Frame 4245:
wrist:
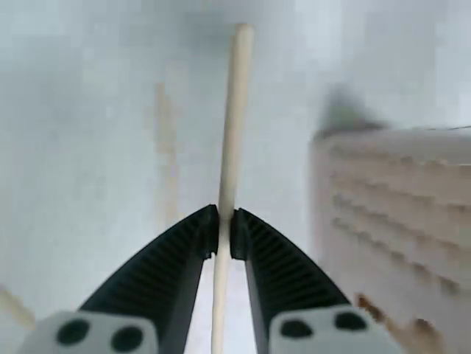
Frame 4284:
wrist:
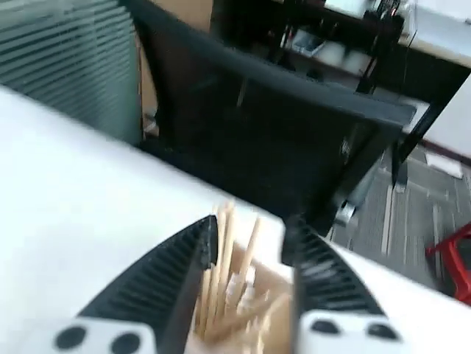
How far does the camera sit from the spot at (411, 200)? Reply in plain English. The z-distance from the camera to the spot at (411, 200) is 158.8 cm.
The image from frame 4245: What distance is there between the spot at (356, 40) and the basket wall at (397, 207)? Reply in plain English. The spot at (356, 40) and the basket wall at (397, 207) sit about 12.6 cm from each other.
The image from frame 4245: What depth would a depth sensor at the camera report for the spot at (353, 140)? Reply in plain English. From the look of it, the spot at (353, 140) is 19.7 cm from the camera.
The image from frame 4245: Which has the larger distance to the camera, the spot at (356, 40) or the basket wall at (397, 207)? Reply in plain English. Looking at the spot at (356, 40) and the basket wall at (397, 207), the one further back is the spot at (356, 40).
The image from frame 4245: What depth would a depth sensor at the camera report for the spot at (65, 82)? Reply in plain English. The estimated depth of the spot at (65, 82) from the camera is 19.2 cm.
